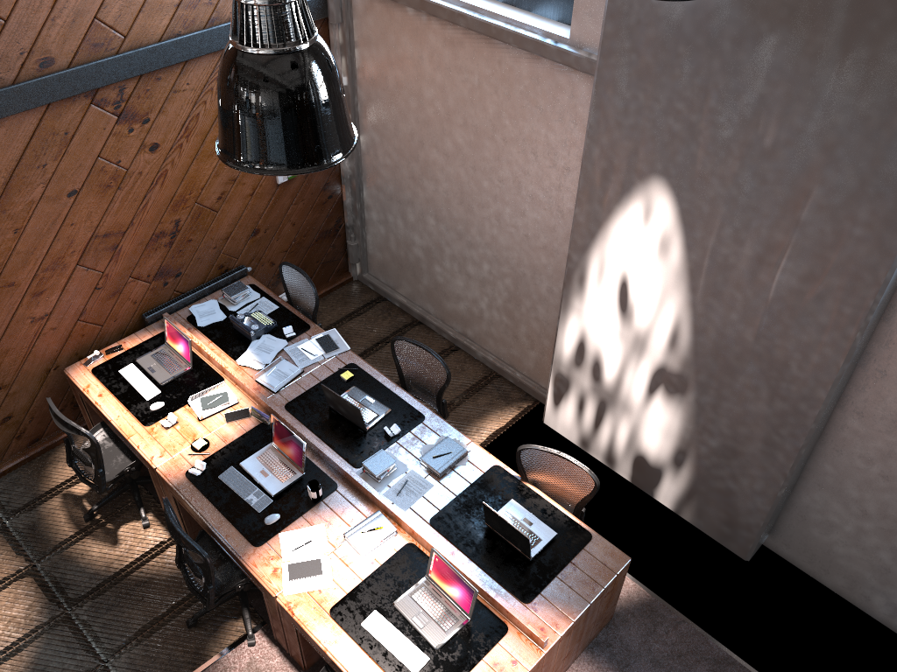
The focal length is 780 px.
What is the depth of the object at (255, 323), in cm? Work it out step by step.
Edges: (234, 327), (275, 322)
Actual span ≈ 34.3 cm
Apparent span = sqrt((275 - 234)^2 + (327 - 322)^2) = 41 px
Distance from the camera = focal length * actual span / apparent span = 780 * 34.3 / 41 = 652.5 cm
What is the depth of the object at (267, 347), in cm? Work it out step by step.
Edges: (275, 336), (255, 359)
Actual span ≈ 24.7 cm
Apparent span = sqrt((275 - 255)^2 + (359 - 336)^2) = 30 px
Distance from the camera = focal length * actual span / apparent span = 780 * 24.7 / 30 = 642.2 cm
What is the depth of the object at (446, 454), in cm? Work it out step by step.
Edges: (429, 470), (460, 441)
Actual span ≈ 29.9 cm
Apparent span = sqrt((460 - 429)^2 + (470 - 441)^2) = 42 px
Distance from the camera = focal length * actual span / apparent span = 780 * 29.9 / 42 = 555.3 cm
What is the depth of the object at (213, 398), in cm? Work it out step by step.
Edges: (192, 409), (232, 391)
Actual span ≈ 32.7 cm
Apparent span = sqrt((232 - 192)^2 + (409 - 391)^2) = 44 px
Distance from the camera = focal length * actual span / apparent span = 780 * 32.7 / 44 = 579.7 cm
